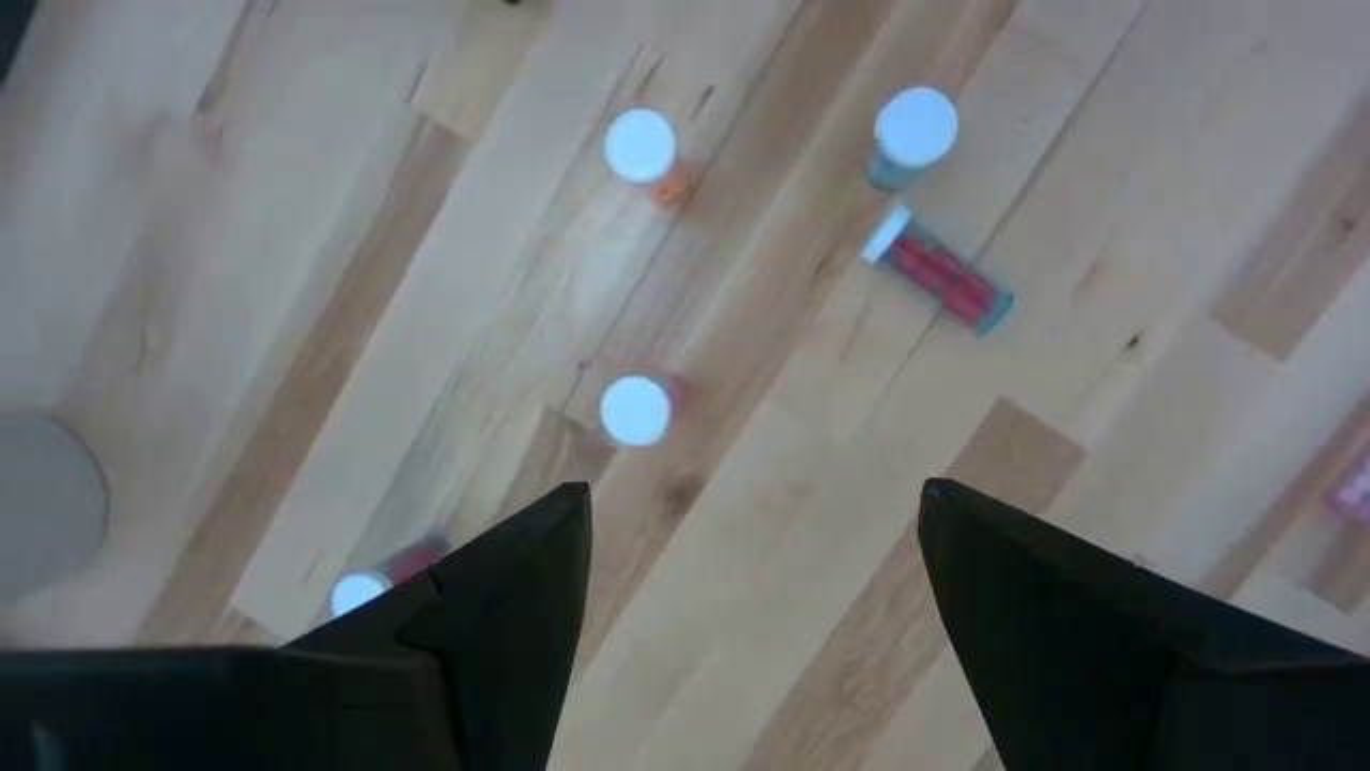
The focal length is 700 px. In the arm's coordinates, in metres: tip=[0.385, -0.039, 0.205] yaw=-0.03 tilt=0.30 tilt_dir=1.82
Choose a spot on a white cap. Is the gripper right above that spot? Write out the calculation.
White cap: pixel (638, 140)
Where the gripper would land: (755, 406)
Error right in the image ≈ -0.042 m
Error up in the image ≈ 0.102 m
Image right, in the arm's axes = (cos(yaw), sin(yaw)) = (cos(-0.03), sin(-0.03)) = (1.000, -0.030)
Image up, in the arm's axes = (-sin(yaw), cos(yaw)) = (0.030, 1.000)
Move = error right * image right + error up * image up = -0.042 * (1.000, -0.030) + 0.102 * (0.030, 1.000) = (-0.039, 0.103) m
Goal = tip + move = (0.385, -0.039) + (-0.039, 0.103) = (0.346, 0.064) m
Length of the move = sqrt((-0.039)^2 + 0.103^2) = 0.110 m
Lined up (within 0.02 m)? 0.110 >= 0.02, so no
